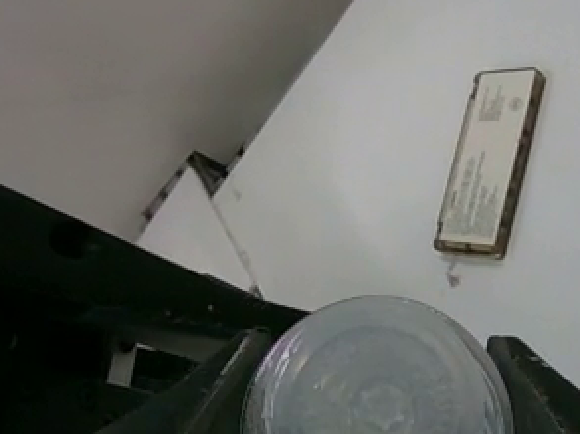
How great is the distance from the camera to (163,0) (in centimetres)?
70.7

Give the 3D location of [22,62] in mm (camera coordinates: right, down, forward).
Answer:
(-225, -131, 695)

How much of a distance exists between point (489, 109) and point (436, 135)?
0.055m

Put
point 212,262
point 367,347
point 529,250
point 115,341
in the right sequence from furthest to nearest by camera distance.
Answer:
point 212,262
point 529,250
point 115,341
point 367,347

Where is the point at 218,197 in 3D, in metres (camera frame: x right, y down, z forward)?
(-0.066, -0.018, 0.752)

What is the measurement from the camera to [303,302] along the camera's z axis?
0.613m

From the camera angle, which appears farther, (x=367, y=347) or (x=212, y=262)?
(x=212, y=262)

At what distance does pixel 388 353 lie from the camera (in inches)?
3.82

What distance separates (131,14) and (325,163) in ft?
0.720

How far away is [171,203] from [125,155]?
2.51 inches

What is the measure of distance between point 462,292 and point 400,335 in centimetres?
41.6

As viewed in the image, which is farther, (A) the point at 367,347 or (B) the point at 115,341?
(B) the point at 115,341

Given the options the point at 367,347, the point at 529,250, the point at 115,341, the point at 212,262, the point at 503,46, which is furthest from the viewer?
the point at 212,262

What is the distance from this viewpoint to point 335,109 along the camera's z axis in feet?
2.168

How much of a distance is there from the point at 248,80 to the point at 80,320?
625mm

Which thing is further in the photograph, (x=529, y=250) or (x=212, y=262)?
(x=212, y=262)

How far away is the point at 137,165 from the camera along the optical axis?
79.6cm

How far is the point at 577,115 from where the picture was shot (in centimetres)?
47.6

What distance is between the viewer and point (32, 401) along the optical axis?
17.8 cm

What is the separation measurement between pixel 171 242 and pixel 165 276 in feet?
2.018

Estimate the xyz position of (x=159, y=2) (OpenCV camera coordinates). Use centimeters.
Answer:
(-11.3, -18.7, 70.7)

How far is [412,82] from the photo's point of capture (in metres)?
0.601

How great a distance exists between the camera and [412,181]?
1.858ft
